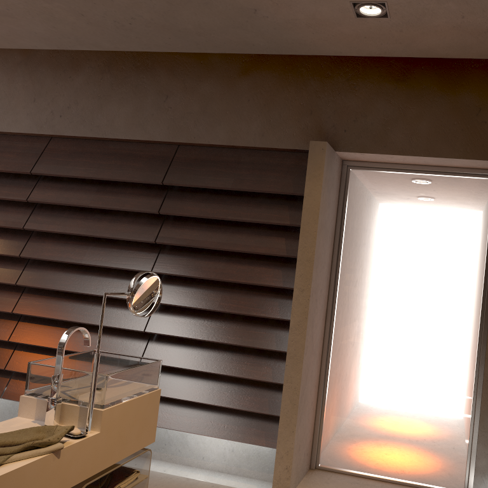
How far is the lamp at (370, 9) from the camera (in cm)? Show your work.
Edges: (353, 10), (387, 10)
True size ≈ 15.6 cm
Size in pixels = 387 - 353 = 34 px
Focal length ≈ 560 px
Distance from the camera = focal length * true size / size in pixels = 560 * 15.6 / 34 = 256.9 cm
